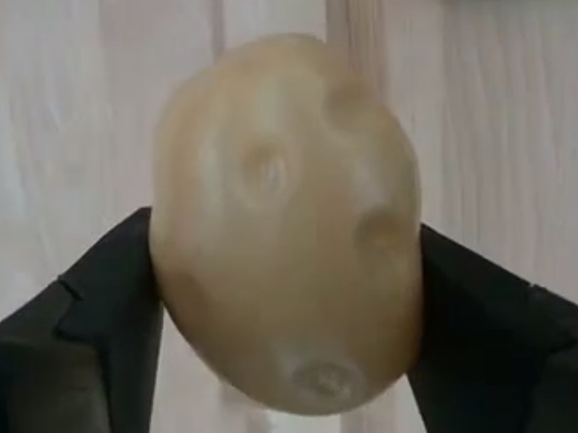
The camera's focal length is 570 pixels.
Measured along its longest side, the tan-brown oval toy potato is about 5.7 cm.
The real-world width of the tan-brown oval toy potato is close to 4.0 cm.
